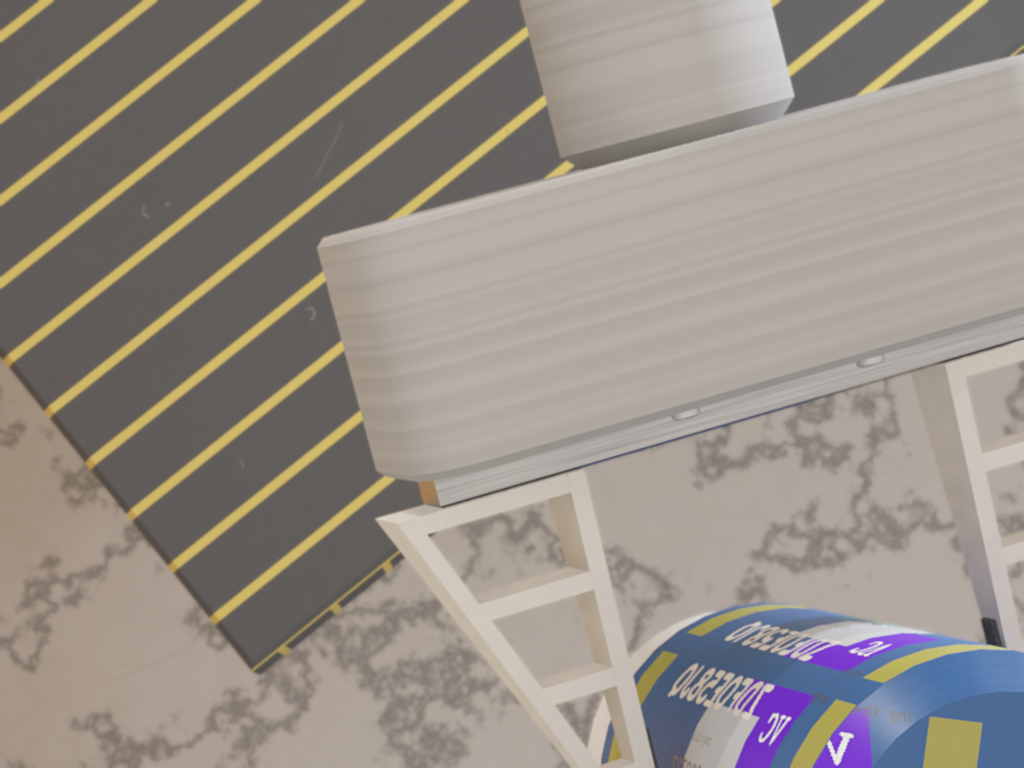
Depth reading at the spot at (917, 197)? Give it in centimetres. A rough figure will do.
around 53 centimetres
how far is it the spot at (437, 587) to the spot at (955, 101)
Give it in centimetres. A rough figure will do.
around 12 centimetres
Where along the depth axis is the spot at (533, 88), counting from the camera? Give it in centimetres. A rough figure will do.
around 86 centimetres
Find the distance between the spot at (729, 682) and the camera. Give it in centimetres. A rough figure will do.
around 54 centimetres
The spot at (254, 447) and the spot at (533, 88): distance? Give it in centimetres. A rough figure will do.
around 12 centimetres
